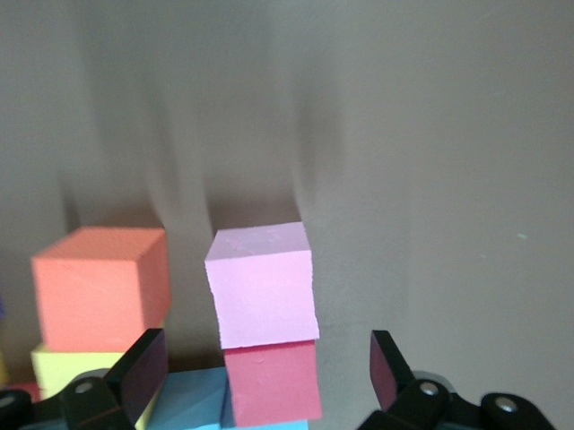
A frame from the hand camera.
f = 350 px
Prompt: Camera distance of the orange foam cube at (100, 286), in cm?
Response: 20.0 cm

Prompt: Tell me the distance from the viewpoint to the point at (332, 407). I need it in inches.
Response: 12.1 in

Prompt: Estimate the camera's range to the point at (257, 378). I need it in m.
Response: 0.219 m

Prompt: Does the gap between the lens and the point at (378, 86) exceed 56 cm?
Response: no

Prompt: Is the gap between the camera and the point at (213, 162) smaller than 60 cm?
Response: yes

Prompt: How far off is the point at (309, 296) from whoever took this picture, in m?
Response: 0.206 m

